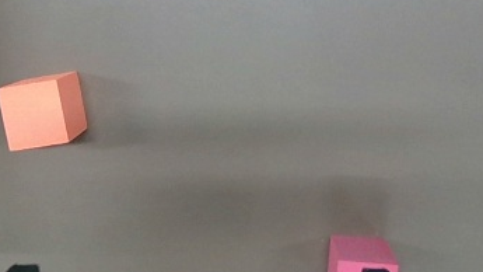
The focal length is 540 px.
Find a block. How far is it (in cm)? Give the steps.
Position in the image: (44, 114)
Edges: (3, 118), (83, 104)
Apparent size = sqrt((83 - 3)**2 + (118 - 104)**2) = 81 px
True size ~ 7.9 cm
Distance = focal length * true size / apparent size = 540 * 7.9 / 81 = 52.7 cm
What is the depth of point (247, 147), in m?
0.57
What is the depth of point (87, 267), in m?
0.60
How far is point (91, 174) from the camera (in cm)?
58.5
